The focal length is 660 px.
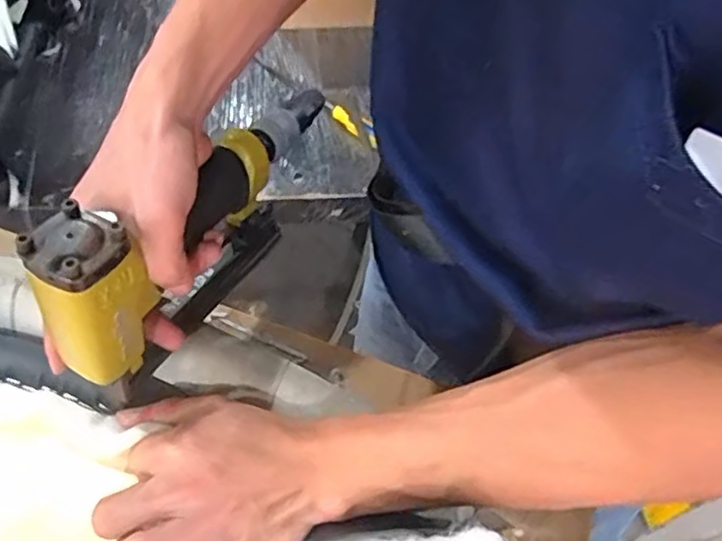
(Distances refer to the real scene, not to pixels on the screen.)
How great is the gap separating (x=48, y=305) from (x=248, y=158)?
0.15m

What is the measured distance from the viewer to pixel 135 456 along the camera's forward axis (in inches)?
14.44

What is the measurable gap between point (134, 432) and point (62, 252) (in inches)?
5.12

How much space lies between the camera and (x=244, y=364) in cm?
41.4

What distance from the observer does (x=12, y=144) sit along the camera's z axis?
3.164 feet

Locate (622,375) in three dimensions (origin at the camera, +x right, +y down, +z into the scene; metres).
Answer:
(0.107, 0.047, 0.310)

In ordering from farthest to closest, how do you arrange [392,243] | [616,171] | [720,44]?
[392,243] > [616,171] > [720,44]

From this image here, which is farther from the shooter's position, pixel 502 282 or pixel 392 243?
pixel 392 243

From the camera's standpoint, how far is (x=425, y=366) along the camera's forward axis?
1.845ft

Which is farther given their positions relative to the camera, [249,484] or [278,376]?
[278,376]

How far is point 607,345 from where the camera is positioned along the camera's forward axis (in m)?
0.33

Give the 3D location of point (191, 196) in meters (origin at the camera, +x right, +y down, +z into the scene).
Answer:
(-0.089, -0.038, 0.338)

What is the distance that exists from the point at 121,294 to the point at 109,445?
11.3 cm

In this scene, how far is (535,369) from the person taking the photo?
0.34 meters

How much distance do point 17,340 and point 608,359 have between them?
359 millimetres

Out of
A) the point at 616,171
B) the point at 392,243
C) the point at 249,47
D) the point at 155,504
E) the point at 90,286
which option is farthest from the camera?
the point at 392,243

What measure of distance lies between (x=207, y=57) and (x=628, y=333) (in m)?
0.24

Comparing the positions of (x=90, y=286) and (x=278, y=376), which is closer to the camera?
(x=90, y=286)

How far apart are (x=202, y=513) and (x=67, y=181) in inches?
30.73

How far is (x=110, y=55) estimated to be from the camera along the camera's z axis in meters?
1.16

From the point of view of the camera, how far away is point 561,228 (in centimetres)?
28.6

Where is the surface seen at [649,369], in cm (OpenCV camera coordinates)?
(11.5, 4.3, 30.6)

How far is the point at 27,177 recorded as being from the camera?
0.94 meters
